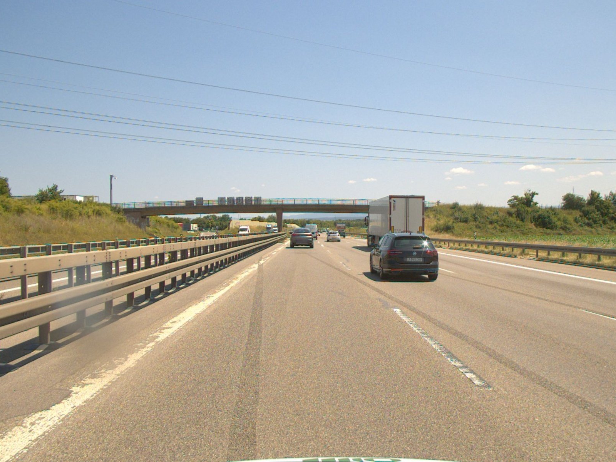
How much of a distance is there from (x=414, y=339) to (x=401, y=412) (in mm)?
3534

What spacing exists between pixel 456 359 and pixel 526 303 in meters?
6.36

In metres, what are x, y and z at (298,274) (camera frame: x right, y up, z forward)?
(-0.33, -1.39, 20.82)

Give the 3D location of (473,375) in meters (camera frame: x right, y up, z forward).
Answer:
(1.74, -1.45, 6.51)

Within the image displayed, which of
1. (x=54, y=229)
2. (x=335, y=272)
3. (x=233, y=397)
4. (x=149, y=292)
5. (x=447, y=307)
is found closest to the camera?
(x=233, y=397)

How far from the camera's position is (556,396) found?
5.63 m

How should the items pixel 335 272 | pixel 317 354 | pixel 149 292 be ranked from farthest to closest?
pixel 335 272 → pixel 149 292 → pixel 317 354

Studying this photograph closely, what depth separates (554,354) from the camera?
305 inches

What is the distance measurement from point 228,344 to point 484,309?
584cm

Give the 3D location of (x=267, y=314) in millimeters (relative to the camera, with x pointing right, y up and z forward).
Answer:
(-721, -1421, 11068)

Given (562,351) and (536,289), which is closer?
(562,351)

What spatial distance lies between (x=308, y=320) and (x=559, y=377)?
186 inches

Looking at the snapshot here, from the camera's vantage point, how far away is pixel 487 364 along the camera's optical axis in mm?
7127

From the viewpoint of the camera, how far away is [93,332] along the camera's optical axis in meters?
9.18

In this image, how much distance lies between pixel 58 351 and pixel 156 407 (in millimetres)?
3031

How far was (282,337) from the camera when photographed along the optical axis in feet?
28.5

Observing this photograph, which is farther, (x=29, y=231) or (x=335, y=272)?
(x=29, y=231)

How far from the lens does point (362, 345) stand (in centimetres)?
821

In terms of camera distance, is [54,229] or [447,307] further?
[54,229]

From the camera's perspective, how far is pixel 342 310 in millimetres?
11863

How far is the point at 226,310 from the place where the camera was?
38.3ft

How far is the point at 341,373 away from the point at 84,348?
3.51 meters

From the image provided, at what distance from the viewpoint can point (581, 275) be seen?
2111 cm
